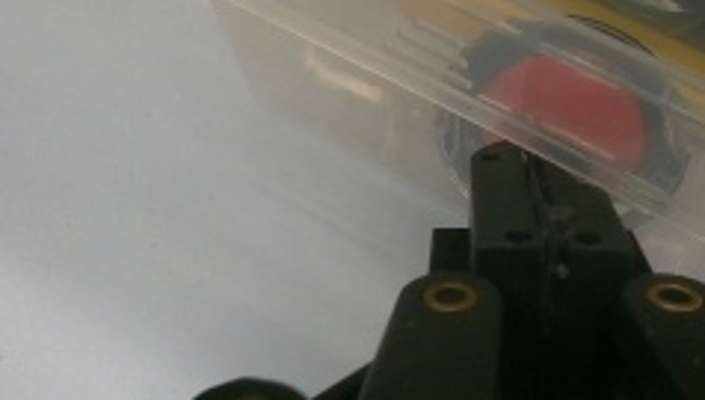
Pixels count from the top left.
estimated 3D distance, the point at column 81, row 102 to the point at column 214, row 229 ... 5.9 cm
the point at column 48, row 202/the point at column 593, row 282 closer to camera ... The point at column 593, row 282
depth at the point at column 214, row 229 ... 18.3 cm
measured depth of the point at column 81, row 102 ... 20.3 cm
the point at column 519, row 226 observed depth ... 7.9 cm
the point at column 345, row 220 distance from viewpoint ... 18.1 cm
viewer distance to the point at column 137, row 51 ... 20.9 cm
